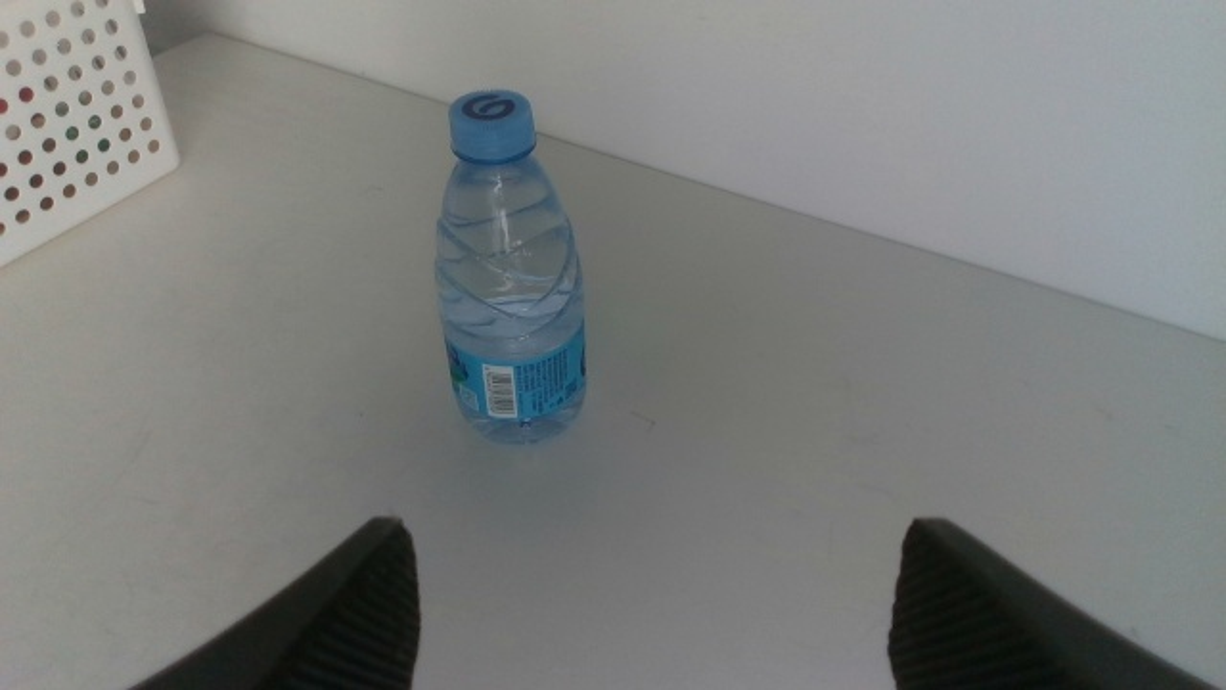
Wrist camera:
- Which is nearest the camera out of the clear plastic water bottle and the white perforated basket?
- The clear plastic water bottle.
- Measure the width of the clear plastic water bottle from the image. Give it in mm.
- 60 mm.
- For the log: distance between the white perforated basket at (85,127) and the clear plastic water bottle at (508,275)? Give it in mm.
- 344 mm.
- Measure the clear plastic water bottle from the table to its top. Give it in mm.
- 171 mm.
